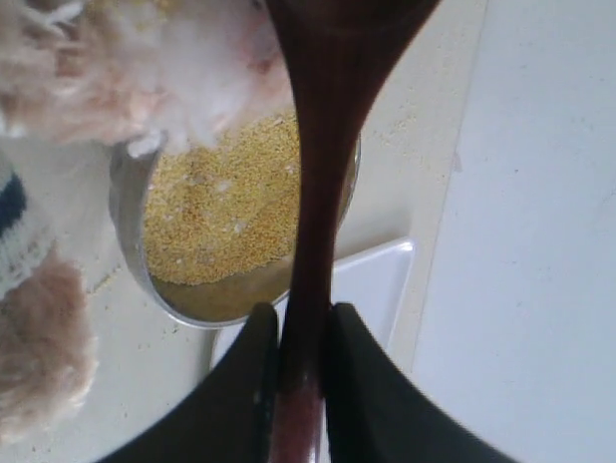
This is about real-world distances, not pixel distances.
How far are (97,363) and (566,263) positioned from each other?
1.377ft

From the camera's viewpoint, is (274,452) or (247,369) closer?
(247,369)

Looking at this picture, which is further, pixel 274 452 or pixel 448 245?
pixel 448 245

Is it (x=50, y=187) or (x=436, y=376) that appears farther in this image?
(x=436, y=376)

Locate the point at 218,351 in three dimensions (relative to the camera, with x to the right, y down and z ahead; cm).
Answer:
(-6.3, 8.4, 35.1)

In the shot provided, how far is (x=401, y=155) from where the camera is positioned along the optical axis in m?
0.444

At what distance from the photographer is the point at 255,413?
0.243ft

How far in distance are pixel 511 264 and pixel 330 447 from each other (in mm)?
466

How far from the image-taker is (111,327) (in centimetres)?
27.6

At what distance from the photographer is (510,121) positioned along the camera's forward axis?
0.475 meters

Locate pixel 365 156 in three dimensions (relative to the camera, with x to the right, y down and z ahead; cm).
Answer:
(4.7, -6.2, 40.0)

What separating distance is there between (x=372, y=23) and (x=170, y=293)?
178 millimetres

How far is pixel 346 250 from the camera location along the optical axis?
435 millimetres

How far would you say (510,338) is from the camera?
55.3cm

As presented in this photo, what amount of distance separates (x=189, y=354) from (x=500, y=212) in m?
0.347

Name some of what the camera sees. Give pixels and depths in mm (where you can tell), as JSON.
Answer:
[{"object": "wooden spoon", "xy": [322, 140], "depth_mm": 96}, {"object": "millet", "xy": [218, 211], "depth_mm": 247}, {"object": "metal bowl", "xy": [129, 240], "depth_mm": 189}, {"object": "white tray", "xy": [372, 283], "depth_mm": 496}, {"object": "teddy bear", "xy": [139, 60]}]

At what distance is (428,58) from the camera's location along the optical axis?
1.357ft

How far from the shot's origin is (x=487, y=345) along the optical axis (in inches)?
22.76
